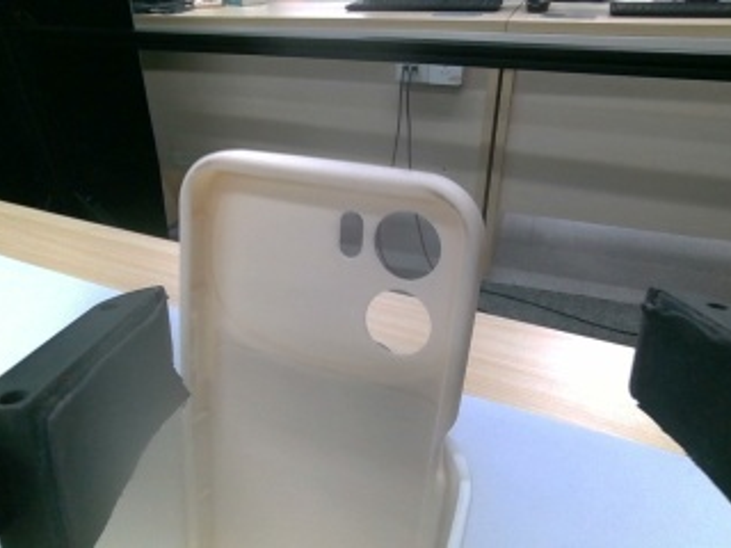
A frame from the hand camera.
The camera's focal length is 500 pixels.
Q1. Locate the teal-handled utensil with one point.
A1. not in this picture

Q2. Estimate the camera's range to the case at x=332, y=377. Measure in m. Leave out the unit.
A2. 0.14

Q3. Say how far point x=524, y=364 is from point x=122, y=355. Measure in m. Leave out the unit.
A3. 0.29

